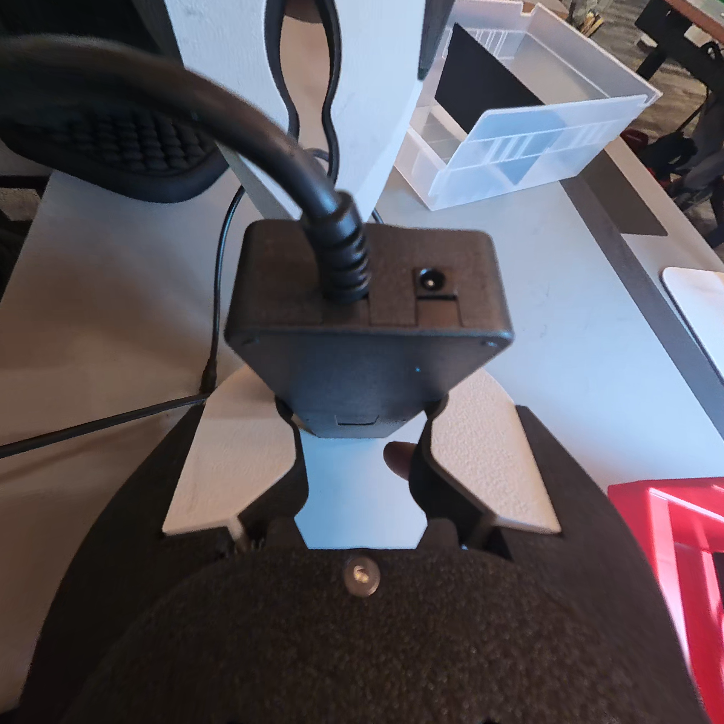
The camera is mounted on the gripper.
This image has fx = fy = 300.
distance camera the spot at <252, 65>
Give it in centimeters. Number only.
7.7
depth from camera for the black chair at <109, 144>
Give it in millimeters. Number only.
255
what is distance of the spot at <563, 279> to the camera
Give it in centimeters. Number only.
32.7
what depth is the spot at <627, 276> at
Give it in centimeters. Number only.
35.3
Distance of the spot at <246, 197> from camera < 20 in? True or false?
true
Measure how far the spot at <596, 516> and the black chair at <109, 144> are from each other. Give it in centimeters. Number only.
38.7
